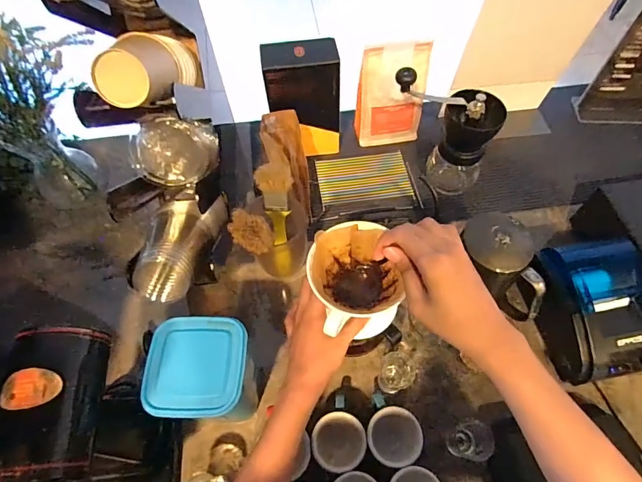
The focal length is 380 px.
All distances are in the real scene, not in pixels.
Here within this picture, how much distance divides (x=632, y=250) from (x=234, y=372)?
0.516 m

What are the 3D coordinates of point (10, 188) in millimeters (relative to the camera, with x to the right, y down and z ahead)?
(-488, -82, 624)

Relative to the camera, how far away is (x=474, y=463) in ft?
1.519

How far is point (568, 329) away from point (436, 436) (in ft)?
0.722

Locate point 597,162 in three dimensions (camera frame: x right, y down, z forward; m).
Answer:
(0.572, -0.163, 0.777)

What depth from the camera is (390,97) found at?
0.662 metres

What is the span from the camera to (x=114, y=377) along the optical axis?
525 millimetres

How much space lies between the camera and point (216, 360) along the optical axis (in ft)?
1.288

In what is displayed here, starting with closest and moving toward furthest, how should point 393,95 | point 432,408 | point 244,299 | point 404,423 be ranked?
1. point 404,423
2. point 432,408
3. point 244,299
4. point 393,95

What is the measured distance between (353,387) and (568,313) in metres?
0.297

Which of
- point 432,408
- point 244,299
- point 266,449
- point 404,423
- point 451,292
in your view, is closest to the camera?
point 451,292

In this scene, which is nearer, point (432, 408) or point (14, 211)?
point (432, 408)

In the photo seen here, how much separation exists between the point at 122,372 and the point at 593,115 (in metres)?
0.938

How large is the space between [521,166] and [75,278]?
0.859 metres

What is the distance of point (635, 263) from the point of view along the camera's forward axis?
1.577ft

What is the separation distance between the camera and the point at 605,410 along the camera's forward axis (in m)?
0.479

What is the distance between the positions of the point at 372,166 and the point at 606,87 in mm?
469

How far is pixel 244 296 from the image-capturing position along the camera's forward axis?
23.23 inches

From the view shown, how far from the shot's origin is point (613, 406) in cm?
48.9

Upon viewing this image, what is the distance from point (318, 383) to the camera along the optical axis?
40.7cm

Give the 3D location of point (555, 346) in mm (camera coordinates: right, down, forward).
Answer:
(318, 142, 504)

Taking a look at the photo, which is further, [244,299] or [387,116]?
[387,116]

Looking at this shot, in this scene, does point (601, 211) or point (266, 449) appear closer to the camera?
point (266, 449)
